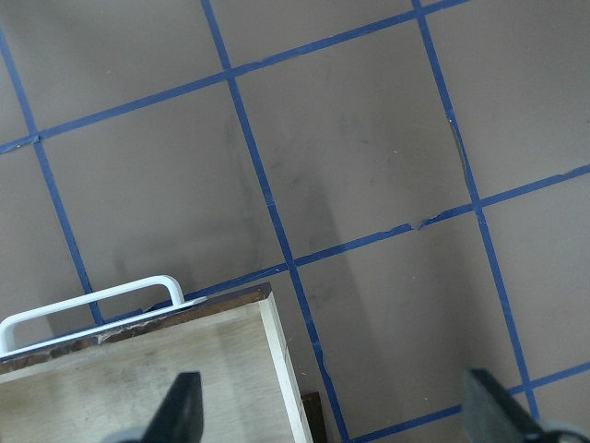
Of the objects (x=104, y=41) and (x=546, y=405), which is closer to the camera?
(x=104, y=41)

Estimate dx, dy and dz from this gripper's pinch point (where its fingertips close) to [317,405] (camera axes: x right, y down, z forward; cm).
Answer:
(1.0, 16.9, 36.2)

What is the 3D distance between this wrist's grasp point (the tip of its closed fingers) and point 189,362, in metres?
0.275

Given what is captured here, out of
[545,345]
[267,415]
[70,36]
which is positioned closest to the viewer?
[267,415]

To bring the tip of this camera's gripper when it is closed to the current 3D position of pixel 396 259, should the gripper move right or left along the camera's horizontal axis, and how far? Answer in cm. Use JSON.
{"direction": "right", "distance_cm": 10.9}

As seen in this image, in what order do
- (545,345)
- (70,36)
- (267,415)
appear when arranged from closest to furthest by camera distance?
(267,415)
(70,36)
(545,345)

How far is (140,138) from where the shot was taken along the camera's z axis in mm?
511

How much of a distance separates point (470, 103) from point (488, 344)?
0.985 ft

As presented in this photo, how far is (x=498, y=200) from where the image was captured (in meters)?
0.526

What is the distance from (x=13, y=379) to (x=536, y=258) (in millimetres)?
573

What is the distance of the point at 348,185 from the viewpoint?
1.709 feet

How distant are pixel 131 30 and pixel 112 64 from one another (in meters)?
0.045

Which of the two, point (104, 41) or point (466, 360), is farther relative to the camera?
point (466, 360)

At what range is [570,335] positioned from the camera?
1.762 feet

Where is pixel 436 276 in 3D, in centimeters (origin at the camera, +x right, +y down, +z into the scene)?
(16.9, 7.2, 53.0)

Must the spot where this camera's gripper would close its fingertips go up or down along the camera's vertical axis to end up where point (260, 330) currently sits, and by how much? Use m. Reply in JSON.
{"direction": "down", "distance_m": 0.044}

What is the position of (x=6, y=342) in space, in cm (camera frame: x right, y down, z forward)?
(-26.3, 11.1, 37.9)

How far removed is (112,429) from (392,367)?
1.059 feet

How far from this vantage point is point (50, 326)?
52.3 cm

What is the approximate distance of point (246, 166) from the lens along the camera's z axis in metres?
0.517

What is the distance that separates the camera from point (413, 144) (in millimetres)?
520

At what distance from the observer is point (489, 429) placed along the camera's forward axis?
12.4 centimetres

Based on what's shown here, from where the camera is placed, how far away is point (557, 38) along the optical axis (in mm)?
516

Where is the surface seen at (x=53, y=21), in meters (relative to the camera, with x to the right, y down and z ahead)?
(-0.292, -0.233, 0.502)

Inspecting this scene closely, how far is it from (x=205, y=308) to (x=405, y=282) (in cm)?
27.8

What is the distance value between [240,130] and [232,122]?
1.3cm

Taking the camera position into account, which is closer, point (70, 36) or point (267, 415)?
point (267, 415)
